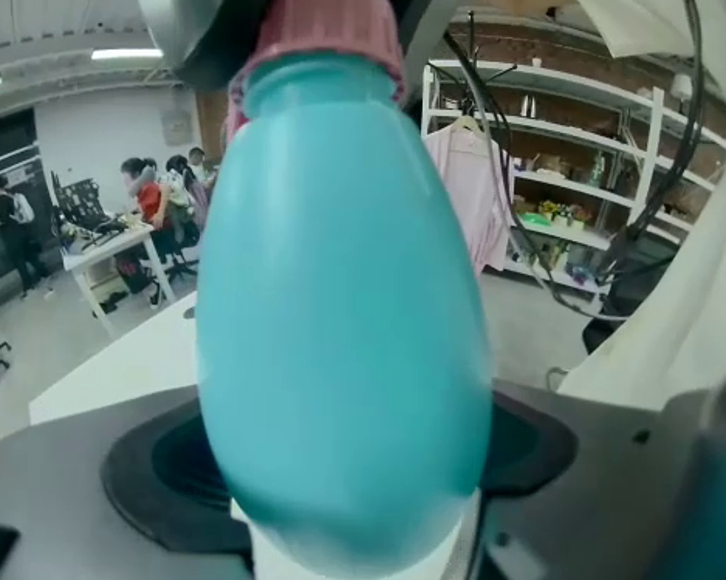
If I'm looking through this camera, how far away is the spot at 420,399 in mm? around 54 mm
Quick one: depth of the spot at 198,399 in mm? around 65 mm
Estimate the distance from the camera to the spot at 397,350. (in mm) around 52 mm
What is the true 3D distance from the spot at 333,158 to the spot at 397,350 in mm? around 47 mm
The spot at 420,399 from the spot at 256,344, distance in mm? around 41 mm
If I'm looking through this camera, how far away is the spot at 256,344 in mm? around 50 mm
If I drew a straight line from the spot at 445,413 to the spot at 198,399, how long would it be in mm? around 77 mm
